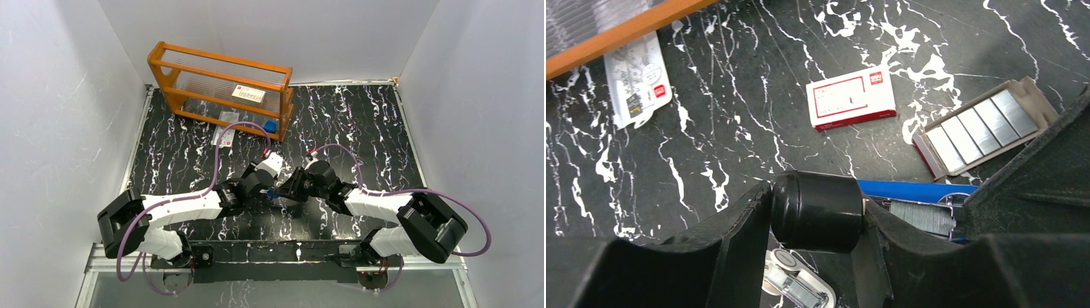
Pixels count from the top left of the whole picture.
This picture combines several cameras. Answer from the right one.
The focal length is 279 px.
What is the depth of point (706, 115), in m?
0.285
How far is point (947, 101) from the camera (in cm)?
21.5
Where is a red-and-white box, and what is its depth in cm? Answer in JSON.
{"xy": [852, 98], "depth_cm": 22.3}
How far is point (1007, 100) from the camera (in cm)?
19.6
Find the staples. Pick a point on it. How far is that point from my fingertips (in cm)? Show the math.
Where the fingertips would meet: pixel (808, 189), depth ≈ 14.9 cm
Staples: pixel (981, 129), depth ≈ 19.9 cm
Ahead = object depth − fingertip depth = 19.9 − 14.9 = 5.0 cm
Right of the fingertips ≈ 12.4 cm
Down from the fingertips ≈ -3.8 cm
Total distance = √(ahead² + right² + down²) = √(5.0² + 12.4² + (-3.8)²) = 13.9 cm
